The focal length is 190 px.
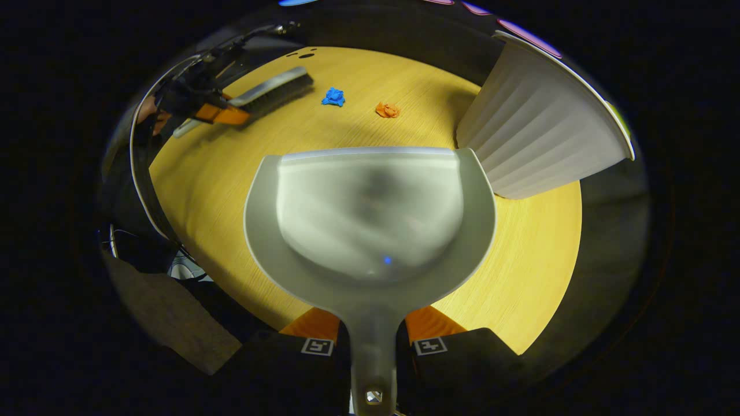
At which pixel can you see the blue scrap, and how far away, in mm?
(333, 96), 273 mm

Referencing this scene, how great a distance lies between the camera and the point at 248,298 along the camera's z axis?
7.12 inches

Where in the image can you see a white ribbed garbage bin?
(537, 138)

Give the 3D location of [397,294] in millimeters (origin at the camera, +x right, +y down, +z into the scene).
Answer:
(20, 68, 124)

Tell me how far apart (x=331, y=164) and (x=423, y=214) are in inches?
3.85

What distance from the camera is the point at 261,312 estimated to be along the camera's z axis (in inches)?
6.92

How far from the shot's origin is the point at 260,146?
0.851 ft

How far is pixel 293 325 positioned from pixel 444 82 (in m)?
0.60

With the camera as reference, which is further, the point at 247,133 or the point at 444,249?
the point at 247,133

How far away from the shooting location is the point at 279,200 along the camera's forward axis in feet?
0.53

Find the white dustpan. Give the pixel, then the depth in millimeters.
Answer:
(370,219), 160 millimeters

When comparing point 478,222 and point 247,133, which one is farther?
point 247,133

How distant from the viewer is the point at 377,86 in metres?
0.32

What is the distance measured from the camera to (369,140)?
0.876ft

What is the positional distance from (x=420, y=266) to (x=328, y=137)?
0.25 metres

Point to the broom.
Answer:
[265, 95]

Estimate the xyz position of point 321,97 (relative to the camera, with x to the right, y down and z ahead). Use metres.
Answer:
(-0.102, -0.268, 0.302)

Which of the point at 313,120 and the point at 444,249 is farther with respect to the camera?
the point at 313,120

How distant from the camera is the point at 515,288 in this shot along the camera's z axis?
192 mm

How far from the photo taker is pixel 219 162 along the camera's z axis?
9.86 inches

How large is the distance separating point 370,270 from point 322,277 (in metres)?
0.04
